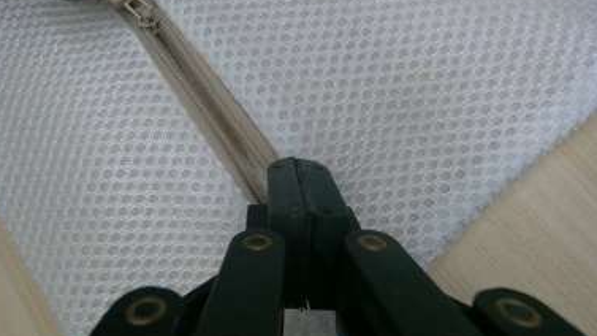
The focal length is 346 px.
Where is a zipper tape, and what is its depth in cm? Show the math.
Position in the image: (207, 111)
Opposite edges: (176, 92), (209, 68)
Apparent span = √((209 - 176)² + (92 - 68)²) = 41 px
True span ≈ 1.5 cm
Depth = focal length · true span / apparent span = 346 · 1.5 / 41 = 12.7 cm
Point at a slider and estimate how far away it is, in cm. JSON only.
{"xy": [137, 7], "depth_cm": 12.6}
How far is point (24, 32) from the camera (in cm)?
13.2
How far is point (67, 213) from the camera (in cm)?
11.9
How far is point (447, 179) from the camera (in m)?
0.108
